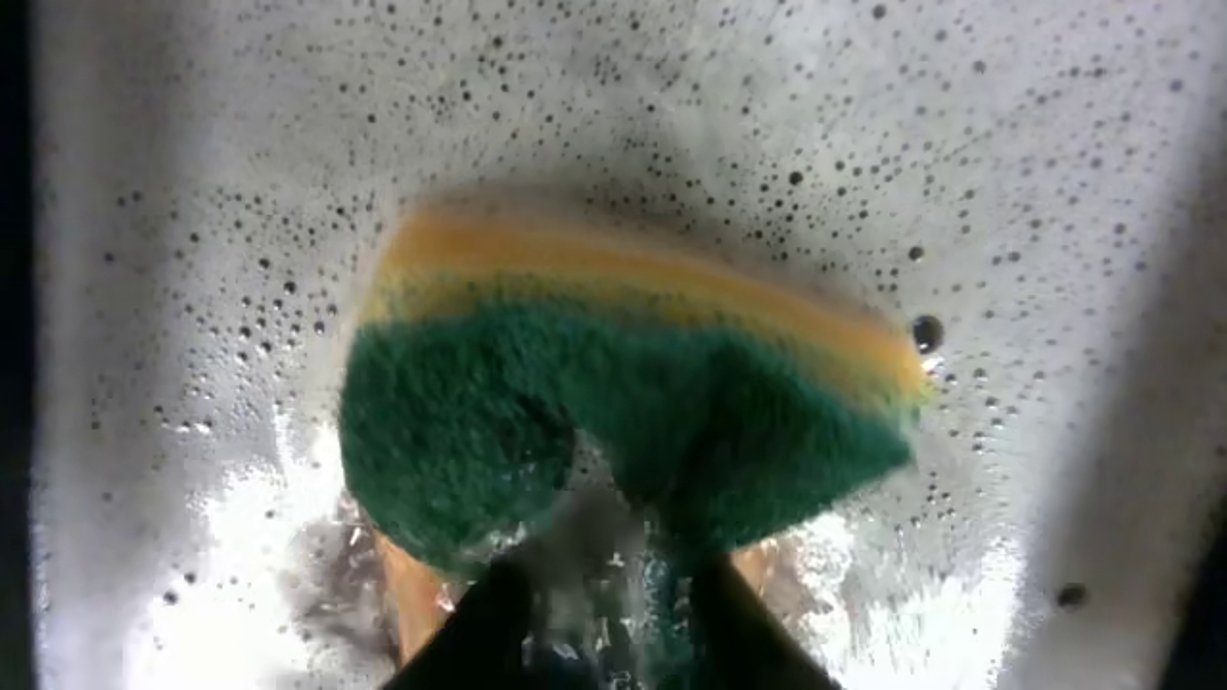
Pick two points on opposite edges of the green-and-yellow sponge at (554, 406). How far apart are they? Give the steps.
Physical size ≈ 7.3 cm
Opposite edges: (348, 363), (883, 475)
Size in the image = √((883 − 348)² + (475 − 363)²) = 547 px
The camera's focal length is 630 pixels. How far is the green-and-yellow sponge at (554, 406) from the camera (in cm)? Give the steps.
Depth = focal length × physical size / size in the image = 630 × 7.3 / 547 = 8.4 cm
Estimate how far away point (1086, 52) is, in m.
0.080
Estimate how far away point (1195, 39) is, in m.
0.079
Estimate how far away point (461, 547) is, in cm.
8.3
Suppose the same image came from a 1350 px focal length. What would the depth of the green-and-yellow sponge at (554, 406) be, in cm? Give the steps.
Depth = focal length × physical size / size in the image = 1350 × 7.3 / 547 = 18.0 cm
